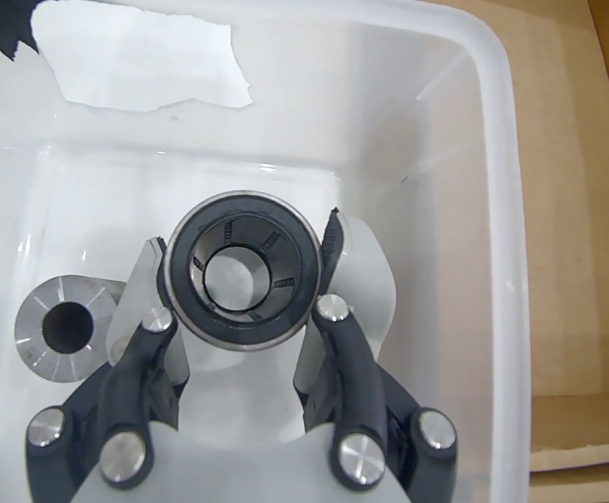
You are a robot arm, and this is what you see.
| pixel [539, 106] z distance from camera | 0.23 meters |
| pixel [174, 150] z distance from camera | 0.17 meters |
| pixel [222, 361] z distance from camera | 0.16 meters |
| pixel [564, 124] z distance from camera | 0.23 meters |
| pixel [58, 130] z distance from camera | 0.15 meters |
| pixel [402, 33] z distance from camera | 0.10 meters |
